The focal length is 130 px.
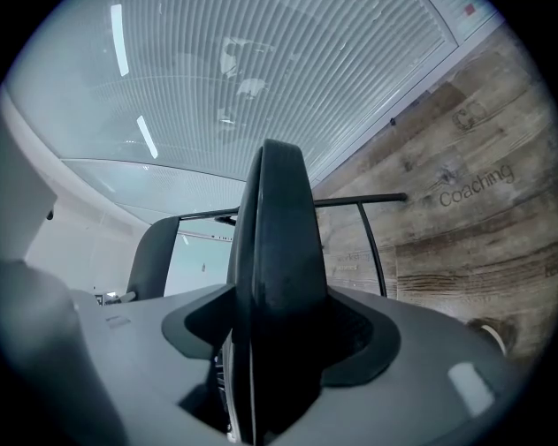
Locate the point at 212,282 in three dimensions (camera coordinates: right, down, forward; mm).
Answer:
(-1892, 1700, 3416)

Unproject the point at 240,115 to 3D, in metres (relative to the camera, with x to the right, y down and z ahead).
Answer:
(-0.152, -0.422, 0.426)

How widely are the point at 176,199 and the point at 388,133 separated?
5.313 ft

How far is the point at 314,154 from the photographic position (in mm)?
605

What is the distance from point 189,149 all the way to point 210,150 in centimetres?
12.5

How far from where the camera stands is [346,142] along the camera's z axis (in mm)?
502

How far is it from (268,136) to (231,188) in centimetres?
52.0

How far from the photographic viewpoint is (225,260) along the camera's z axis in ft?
12.358

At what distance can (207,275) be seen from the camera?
3.413 meters

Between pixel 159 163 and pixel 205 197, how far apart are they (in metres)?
0.461

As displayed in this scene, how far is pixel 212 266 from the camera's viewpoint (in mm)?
3569

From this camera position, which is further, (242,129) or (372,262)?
(242,129)

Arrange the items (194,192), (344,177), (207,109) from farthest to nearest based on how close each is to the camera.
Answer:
(194,192) → (344,177) → (207,109)

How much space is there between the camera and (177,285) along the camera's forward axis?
298.7 cm

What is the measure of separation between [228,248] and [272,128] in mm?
3955

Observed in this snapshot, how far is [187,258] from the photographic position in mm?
3349

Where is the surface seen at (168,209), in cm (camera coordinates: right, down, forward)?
(-138.6, -16.3, 139.0)

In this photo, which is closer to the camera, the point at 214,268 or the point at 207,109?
the point at 207,109

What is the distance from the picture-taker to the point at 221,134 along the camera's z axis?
511 mm

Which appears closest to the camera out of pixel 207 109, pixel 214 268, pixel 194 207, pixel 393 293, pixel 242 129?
pixel 393 293

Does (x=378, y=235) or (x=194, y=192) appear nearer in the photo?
(x=378, y=235)

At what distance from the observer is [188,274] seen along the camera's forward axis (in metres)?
3.225

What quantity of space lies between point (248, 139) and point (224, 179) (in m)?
0.367
